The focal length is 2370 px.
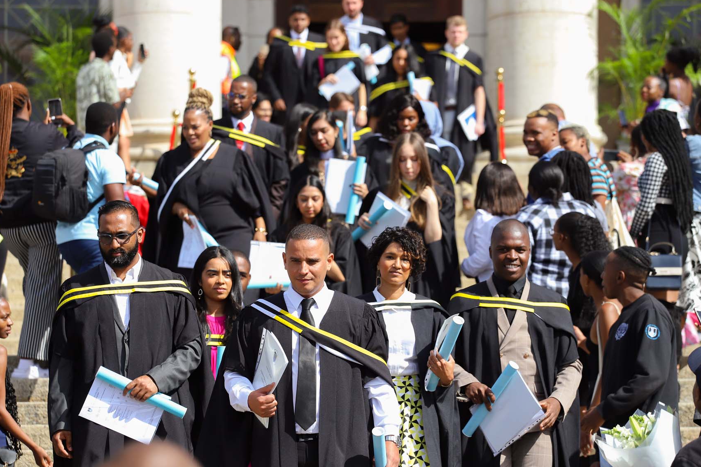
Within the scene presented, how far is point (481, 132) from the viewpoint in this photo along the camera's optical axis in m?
25.6

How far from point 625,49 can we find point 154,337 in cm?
1910

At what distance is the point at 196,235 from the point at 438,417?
4829 mm

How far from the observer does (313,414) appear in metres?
11.4

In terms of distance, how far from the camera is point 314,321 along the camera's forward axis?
11.8 meters

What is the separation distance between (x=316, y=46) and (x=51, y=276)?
9695 millimetres

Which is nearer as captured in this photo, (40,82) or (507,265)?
(507,265)

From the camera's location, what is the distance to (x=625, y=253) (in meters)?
13.1

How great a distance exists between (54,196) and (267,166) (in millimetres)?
3203

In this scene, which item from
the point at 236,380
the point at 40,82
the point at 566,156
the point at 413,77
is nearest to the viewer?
the point at 236,380

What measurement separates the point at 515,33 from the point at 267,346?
15.6 m

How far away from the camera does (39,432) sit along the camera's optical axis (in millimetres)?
16421

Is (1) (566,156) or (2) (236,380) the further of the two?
(1) (566,156)

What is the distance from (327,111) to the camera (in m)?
18.8

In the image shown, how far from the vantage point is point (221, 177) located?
17.4m

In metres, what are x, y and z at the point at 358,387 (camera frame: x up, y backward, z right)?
(-0.76, -11.68, 0.04)

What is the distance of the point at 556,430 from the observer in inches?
510

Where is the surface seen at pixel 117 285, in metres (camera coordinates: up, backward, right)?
(-0.28, -12.56, -1.24)

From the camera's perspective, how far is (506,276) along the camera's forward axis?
43.6ft

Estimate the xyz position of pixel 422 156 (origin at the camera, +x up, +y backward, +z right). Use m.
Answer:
(0.56, -17.21, 0.52)

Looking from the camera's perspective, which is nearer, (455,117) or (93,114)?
(93,114)

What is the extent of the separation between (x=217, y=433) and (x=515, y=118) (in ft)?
49.0

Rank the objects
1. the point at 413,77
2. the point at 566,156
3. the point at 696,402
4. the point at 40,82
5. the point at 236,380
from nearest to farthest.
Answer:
the point at 696,402 → the point at 236,380 → the point at 566,156 → the point at 413,77 → the point at 40,82
